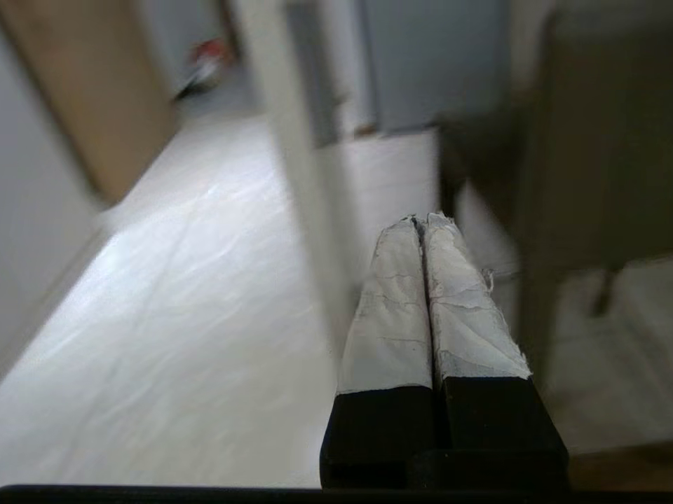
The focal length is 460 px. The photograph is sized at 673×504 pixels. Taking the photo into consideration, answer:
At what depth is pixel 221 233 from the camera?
170.7 cm

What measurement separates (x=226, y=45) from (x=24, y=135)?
9.961 ft

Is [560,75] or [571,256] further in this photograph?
[571,256]

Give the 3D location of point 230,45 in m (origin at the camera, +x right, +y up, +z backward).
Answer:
(-0.947, 1.858, -4.216)

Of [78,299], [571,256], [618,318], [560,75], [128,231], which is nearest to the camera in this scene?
[560,75]

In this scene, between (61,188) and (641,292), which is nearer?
(641,292)

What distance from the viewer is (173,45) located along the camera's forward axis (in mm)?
3446

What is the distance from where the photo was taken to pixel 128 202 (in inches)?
81.45

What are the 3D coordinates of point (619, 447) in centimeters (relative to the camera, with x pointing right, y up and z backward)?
(52.2, -36.3, -79.1)

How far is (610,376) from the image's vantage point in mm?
910

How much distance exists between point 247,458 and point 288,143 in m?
0.710

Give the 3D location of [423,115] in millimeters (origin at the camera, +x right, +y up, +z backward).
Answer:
(410, 648, -2139)

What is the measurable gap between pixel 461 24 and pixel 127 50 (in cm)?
162.2

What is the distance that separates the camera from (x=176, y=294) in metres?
1.443

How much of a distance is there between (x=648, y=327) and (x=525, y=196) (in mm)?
823

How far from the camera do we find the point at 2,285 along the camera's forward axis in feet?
4.294

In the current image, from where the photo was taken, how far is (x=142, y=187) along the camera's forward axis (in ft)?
7.142

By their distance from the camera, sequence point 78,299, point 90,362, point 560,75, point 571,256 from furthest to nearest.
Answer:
1. point 78,299
2. point 90,362
3. point 571,256
4. point 560,75

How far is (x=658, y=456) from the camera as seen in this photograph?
0.763 metres

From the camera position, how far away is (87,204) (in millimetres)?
1720

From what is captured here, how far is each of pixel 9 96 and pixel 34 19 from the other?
46.3cm

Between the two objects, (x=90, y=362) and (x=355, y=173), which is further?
(x=355, y=173)

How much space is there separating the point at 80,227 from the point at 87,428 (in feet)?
2.711
